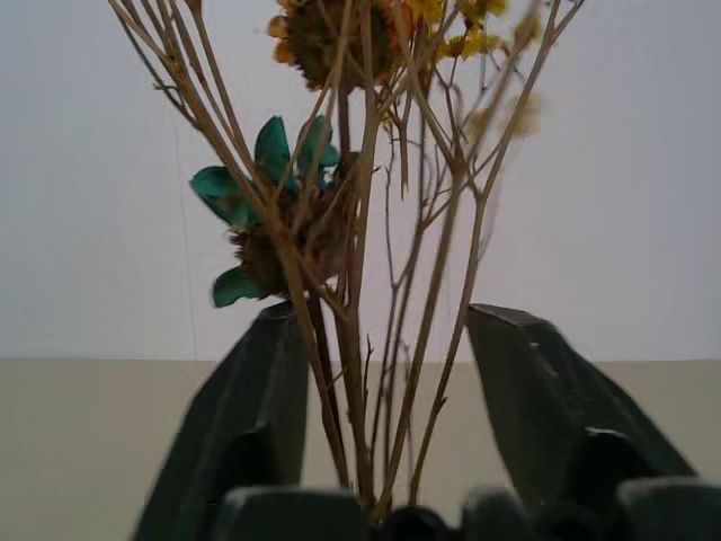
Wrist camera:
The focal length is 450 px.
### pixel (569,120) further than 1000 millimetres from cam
no

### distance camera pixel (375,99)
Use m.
0.140 metres

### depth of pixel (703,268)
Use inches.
23.2 inches

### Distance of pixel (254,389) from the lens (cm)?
6.8 centimetres

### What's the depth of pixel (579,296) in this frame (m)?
0.608 metres

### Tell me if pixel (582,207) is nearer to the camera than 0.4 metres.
no

